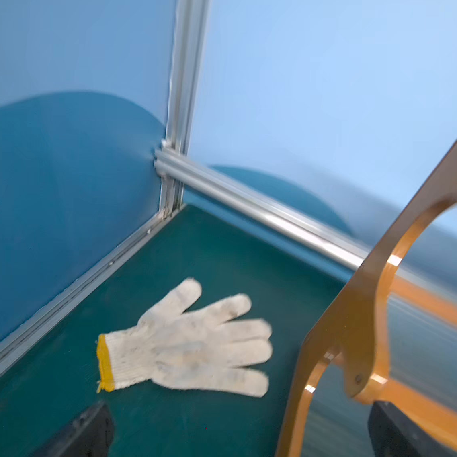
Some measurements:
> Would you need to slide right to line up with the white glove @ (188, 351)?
no
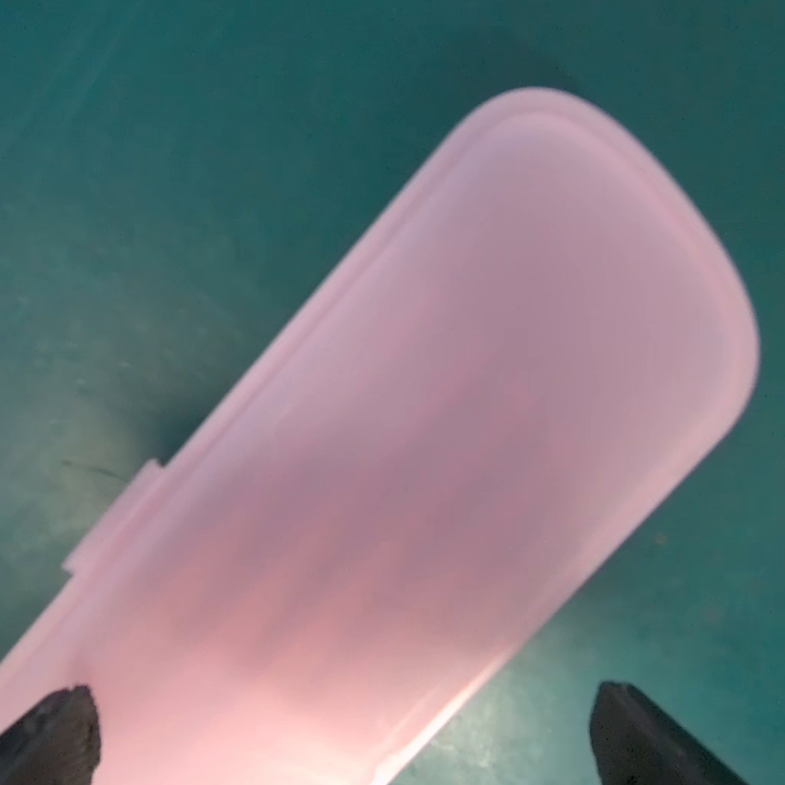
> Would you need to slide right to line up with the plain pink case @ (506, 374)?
yes
